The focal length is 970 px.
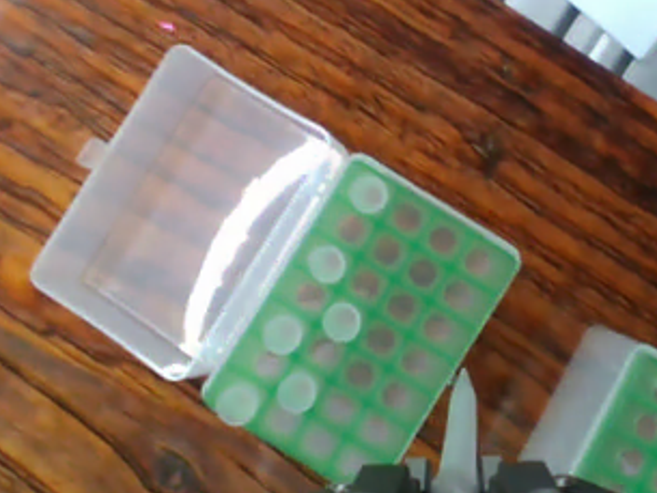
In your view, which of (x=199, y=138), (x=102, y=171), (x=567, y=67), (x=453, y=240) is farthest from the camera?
(x=567, y=67)

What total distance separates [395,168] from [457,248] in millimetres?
138

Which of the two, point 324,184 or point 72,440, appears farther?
point 72,440

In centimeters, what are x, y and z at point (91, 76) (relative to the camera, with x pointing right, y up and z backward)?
(-12.9, 9.4, -56.1)

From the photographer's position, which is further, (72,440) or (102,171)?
(72,440)

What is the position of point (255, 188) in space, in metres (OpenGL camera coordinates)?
(-0.038, 0.030, -0.517)

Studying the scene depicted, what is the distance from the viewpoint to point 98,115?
1.840ft

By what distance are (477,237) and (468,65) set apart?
162mm

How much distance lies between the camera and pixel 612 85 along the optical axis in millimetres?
533

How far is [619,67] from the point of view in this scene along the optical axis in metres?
0.535

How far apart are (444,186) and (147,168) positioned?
160 mm

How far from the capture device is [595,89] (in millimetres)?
534

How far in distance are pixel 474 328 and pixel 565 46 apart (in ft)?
0.670

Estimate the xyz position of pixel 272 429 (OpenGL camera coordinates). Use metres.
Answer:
(-0.023, -0.076, -0.419)

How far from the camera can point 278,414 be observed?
0.418 metres

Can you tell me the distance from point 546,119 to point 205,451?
0.870 ft

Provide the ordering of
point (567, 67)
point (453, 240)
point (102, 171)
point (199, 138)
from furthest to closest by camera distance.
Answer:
point (567, 67) > point (199, 138) > point (102, 171) > point (453, 240)

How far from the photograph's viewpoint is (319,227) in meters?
0.416

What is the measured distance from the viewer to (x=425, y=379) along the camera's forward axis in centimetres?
41.6

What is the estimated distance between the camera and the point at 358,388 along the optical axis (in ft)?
1.368

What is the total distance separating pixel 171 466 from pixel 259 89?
0.703 feet

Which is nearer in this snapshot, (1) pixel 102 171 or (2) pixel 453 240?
(2) pixel 453 240

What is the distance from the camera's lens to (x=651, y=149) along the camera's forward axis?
53.2 cm
